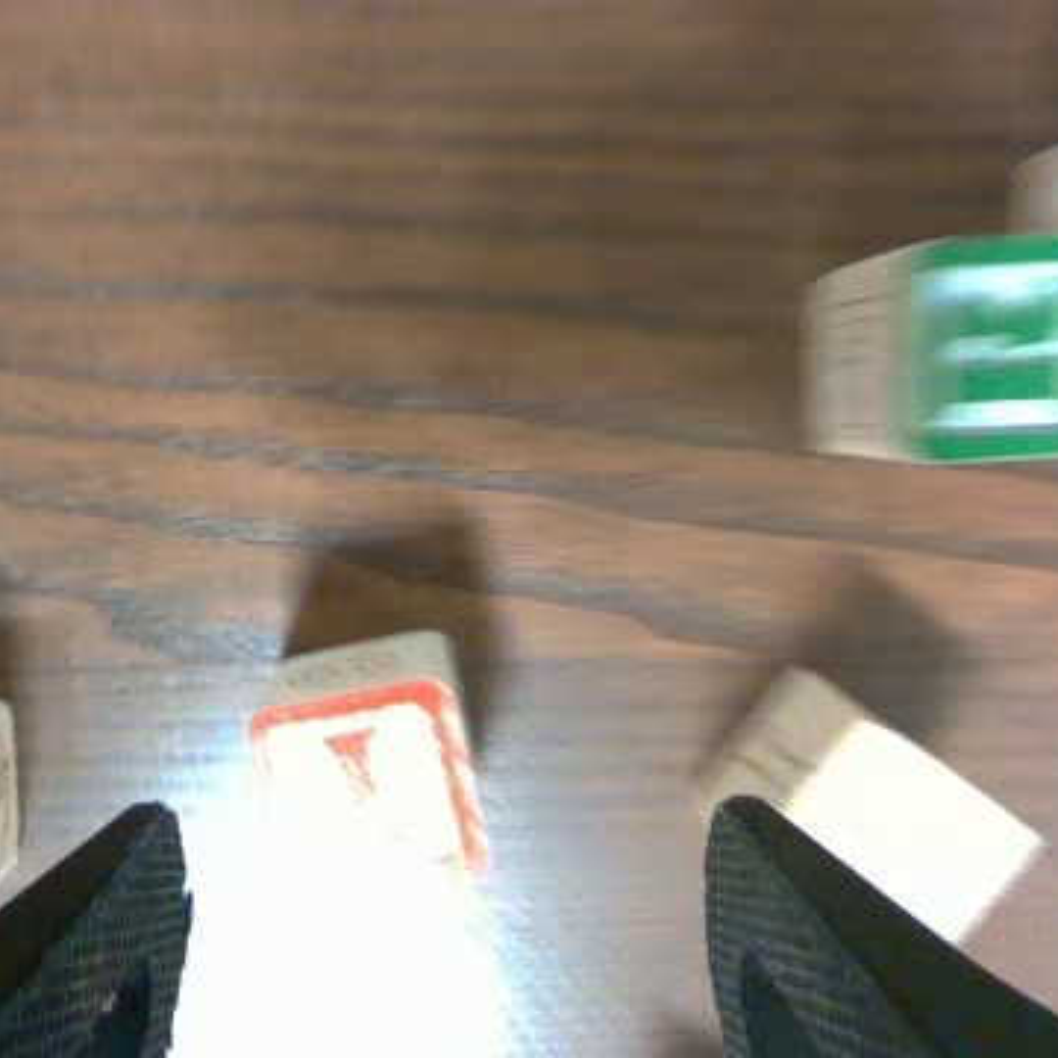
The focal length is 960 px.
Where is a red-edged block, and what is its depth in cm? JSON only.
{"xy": [360, 733], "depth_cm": 13.7}
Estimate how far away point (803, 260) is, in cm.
15.8
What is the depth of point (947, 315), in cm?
12.9
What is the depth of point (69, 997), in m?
0.071
